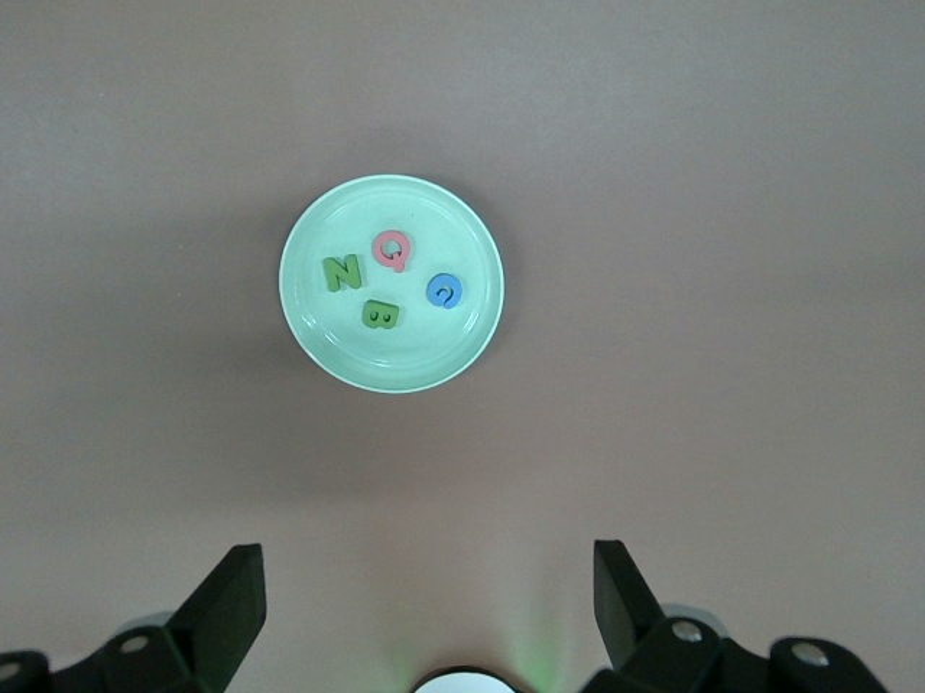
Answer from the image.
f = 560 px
The green plate located at [392, 283] and the blue letter located at [447, 292]: distance? No need to be exact. Don't use digits.
Answer:
Five centimetres
Tell me if the green plate located at [392, 283] would slide into a 9 centimetres opening without touching the sides. Answer yes or no.
Answer:
No
Give the depth of the blue letter located at [447, 292] relative to the camera. No need to be exact. Don't use digits.
Answer:
Fifty-two centimetres
